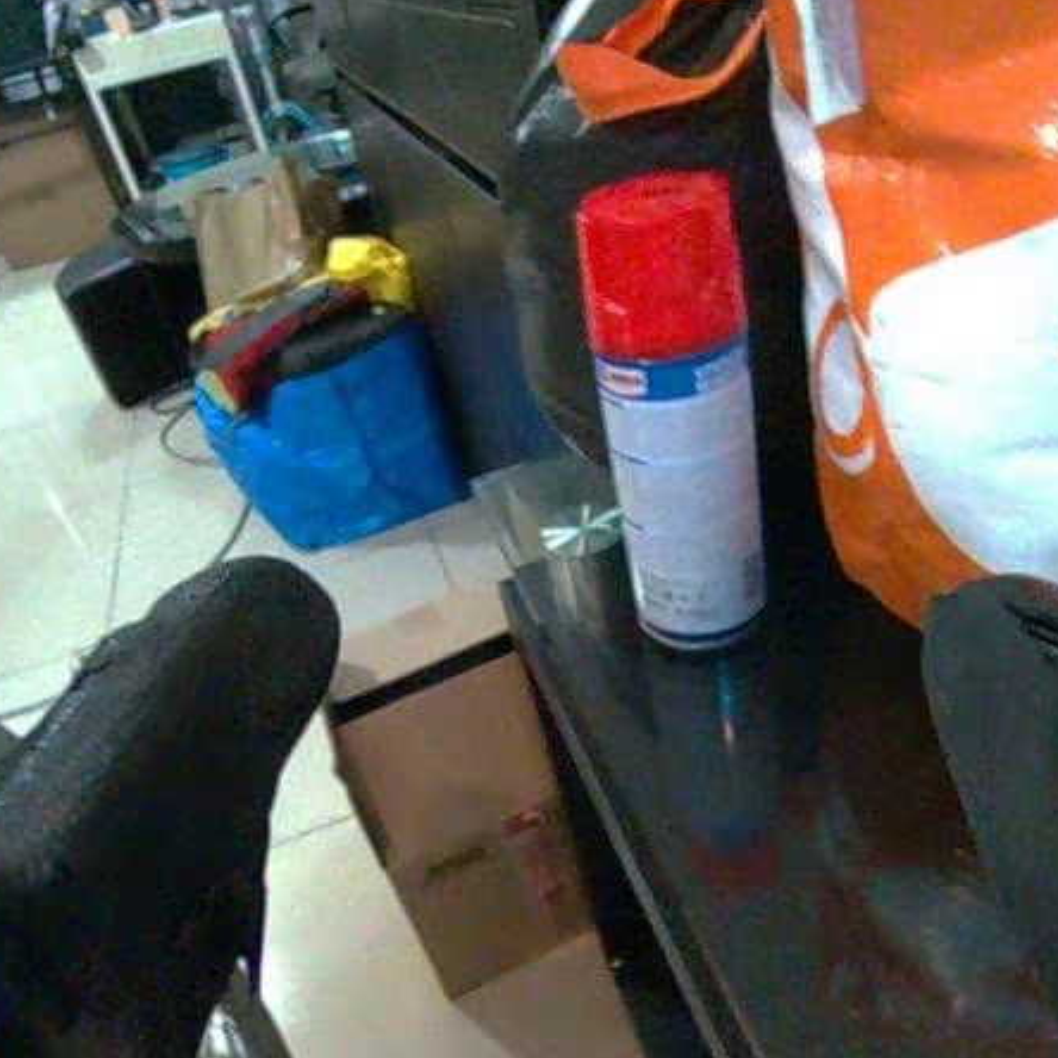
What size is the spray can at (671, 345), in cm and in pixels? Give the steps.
Actual size: about 19.5 cm
Opposite edges: (649, 176), (711, 648)
Apparent size = sqrt((711 - 649)^2 + (648 - 176)^2) = 476 px
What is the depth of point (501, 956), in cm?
92.0
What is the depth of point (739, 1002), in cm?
30.4
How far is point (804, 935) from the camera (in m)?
0.314
